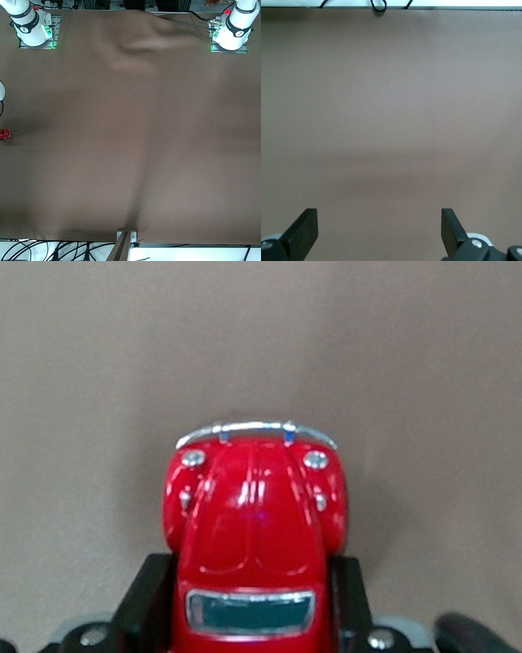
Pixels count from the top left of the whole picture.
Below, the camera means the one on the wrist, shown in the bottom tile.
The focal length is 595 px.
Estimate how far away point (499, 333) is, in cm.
16.7
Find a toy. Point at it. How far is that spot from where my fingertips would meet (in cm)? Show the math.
Where the fingertips would meet: at (253, 587), depth ≈ 16.4 cm
Toy: at (253, 572), depth ≈ 13.0 cm
Ahead = object depth − fingertip depth = 13.0 − 16.4 = -3.4 cm
Right of the fingertips ≈ 0.2 cm
Down from the fingertips ≈ -1.6 cm
Total distance = √(ahead² + right² + down²) = √((-3.4)² + 0.2² + (-1.6)²) = 3.8 cm
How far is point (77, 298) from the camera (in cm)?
16.6
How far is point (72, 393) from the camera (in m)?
0.166
